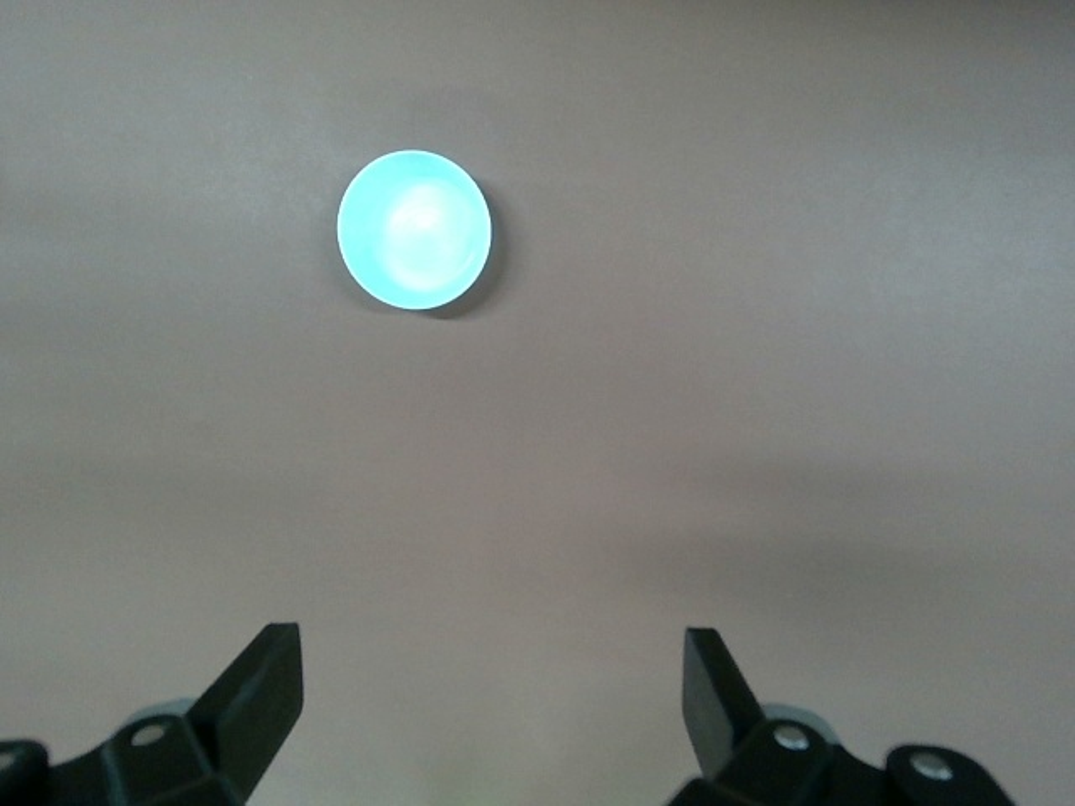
Edge to edge, the blue bowl seen at (414, 232) spans 5 inches.
